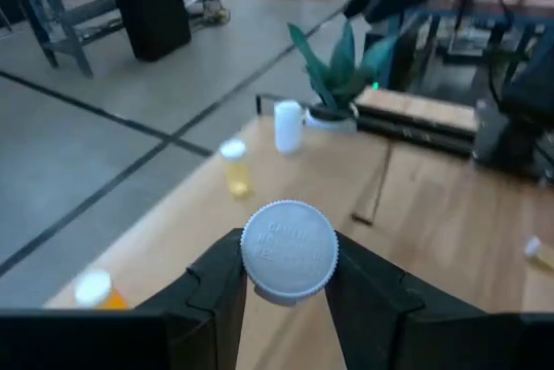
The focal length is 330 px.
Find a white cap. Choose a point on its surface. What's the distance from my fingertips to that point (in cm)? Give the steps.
Where the fingertips would meet: pixel (290, 246), depth: about 11.0 cm
White cap: pixel (287, 250), depth: about 8.8 cm
Ahead = object depth - fingertip depth = 8.8 - 11.0 = -2.2 cm
Right of the fingertips: about -0.3 cm
Down from the fingertips: about -0.3 cm
Distance = sqrt(ahead^2 + right^2 + down^2) = sqrt((-2.2)^2 + (-0.3)^2 + (-0.3)^2) = 2.2 cm
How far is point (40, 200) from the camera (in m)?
1.902
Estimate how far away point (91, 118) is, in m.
2.562
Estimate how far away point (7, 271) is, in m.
1.552
